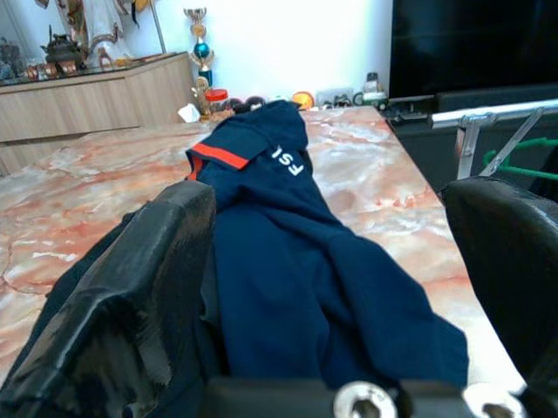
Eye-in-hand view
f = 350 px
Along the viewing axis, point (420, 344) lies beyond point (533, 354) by 118 mm.
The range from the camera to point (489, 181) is 92 mm.
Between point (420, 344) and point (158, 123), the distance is 1218 mm.
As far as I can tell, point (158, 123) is 1232 mm from the camera.
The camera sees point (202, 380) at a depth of 192 mm.
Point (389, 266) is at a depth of 220 mm.
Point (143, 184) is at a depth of 594 mm.
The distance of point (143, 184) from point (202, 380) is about 465 mm.
